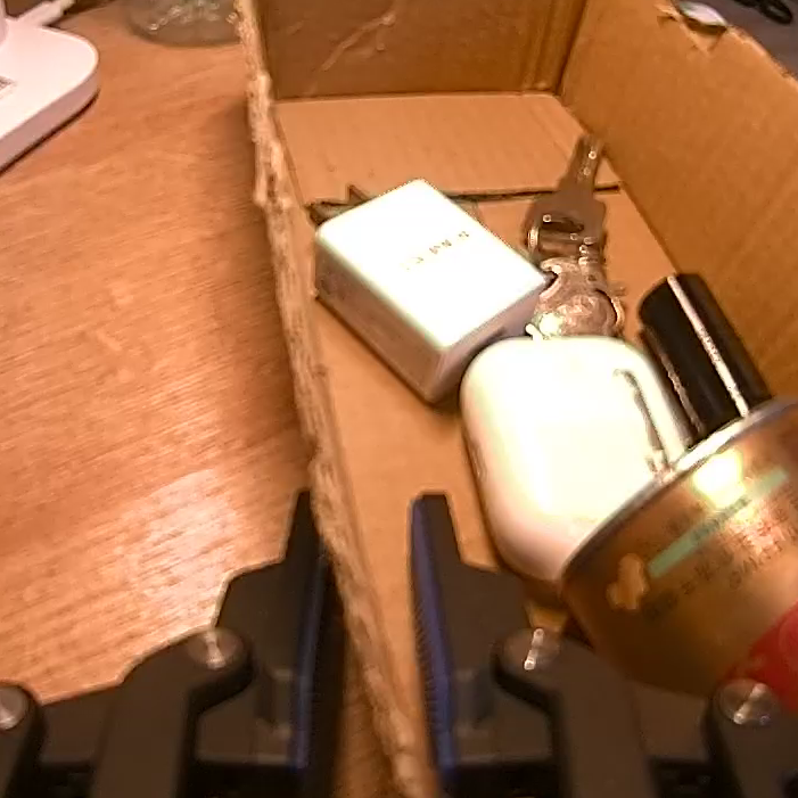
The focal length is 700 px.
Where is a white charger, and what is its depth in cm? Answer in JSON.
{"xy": [428, 286], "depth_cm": 14.6}
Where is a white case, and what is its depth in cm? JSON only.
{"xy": [559, 439], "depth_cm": 12.6}
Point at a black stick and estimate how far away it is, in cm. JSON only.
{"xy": [701, 348], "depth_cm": 14.3}
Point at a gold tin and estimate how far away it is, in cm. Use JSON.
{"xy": [781, 576], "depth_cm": 7.8}
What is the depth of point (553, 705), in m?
0.070
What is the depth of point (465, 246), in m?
0.155
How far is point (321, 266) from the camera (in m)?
0.156
